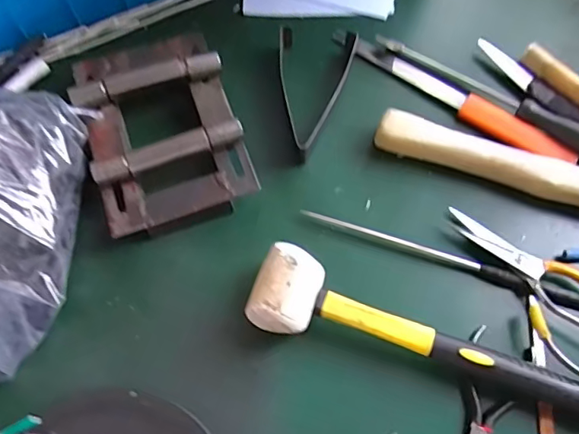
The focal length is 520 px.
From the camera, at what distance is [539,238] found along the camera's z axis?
0.466 m

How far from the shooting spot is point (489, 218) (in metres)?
0.474

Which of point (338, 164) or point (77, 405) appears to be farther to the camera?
point (338, 164)

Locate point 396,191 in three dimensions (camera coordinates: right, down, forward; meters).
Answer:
(0.101, -0.025, 0.489)

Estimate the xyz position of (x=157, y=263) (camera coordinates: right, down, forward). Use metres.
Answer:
(-0.119, 0.042, 0.465)

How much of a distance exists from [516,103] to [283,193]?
0.247m

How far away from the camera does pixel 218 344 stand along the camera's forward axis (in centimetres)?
44.1

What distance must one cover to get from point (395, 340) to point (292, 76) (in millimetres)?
285

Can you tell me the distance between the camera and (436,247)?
1.516ft

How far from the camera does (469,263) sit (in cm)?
45.0

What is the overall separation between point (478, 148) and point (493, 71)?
0.128 m

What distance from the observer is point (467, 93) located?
0.525m

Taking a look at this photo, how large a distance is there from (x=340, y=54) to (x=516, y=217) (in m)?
0.242

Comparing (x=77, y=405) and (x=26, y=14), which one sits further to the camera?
(x=26, y=14)

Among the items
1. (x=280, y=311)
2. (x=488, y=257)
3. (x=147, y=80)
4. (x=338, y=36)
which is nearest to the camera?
(x=280, y=311)

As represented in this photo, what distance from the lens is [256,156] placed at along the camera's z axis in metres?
0.491

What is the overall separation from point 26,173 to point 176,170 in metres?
0.123

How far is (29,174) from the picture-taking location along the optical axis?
0.429 m

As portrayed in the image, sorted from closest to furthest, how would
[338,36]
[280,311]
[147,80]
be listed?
[280,311]
[147,80]
[338,36]

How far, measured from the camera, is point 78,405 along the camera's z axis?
42.2 cm

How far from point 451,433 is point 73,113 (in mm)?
422

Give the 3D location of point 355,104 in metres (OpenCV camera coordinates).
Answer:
(0.069, -0.117, 0.534)

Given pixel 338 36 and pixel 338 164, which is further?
pixel 338 36
